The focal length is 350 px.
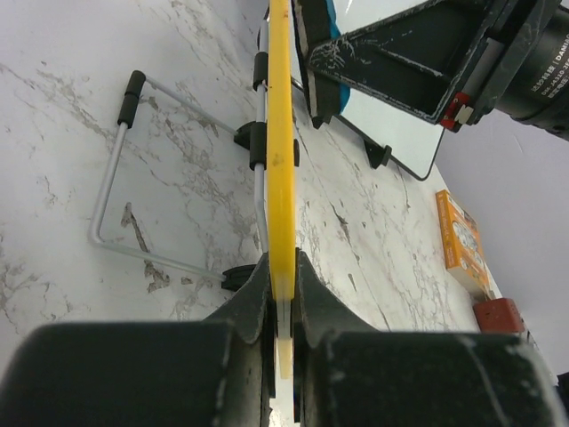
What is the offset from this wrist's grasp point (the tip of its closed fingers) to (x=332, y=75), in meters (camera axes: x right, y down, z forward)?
(0.026, -0.100, 0.052)

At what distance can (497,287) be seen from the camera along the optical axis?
0.833 m

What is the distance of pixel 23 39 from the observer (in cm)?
23.1

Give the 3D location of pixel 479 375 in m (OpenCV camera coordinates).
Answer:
(0.017, 0.015, 0.031)

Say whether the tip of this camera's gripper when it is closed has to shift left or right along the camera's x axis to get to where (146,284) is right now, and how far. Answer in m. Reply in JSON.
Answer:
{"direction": "left", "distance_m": 0.091}

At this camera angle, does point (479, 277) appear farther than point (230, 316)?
Yes

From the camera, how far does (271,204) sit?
79 millimetres

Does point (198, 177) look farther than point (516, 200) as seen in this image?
No

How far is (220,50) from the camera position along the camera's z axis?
388 millimetres

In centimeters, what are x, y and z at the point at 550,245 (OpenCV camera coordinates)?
(57.6, 6.9, 75.9)

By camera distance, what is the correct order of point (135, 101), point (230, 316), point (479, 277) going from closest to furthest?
point (230, 316)
point (135, 101)
point (479, 277)

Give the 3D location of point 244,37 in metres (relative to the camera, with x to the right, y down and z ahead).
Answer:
(-0.058, -0.224, 0.438)

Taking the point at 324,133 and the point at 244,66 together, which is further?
the point at 324,133

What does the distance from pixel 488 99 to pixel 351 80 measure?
0.242ft

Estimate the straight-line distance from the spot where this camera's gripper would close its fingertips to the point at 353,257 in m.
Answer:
0.271

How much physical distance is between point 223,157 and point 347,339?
0.302 m

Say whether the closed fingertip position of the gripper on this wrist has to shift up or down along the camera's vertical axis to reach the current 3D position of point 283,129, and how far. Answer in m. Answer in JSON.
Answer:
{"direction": "up", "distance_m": 0.039}

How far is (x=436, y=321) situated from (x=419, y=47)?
0.412 m

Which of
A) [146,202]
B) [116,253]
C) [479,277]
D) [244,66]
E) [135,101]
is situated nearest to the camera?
[116,253]

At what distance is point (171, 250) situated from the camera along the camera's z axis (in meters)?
0.246

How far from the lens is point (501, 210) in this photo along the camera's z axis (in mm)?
800

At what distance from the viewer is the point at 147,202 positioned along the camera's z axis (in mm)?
247

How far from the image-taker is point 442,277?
57.3 cm

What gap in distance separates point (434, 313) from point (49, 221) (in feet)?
1.573

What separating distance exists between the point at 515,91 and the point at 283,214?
18.4 cm

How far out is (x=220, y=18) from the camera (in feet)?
1.363

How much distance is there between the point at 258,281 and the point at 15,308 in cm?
14.5
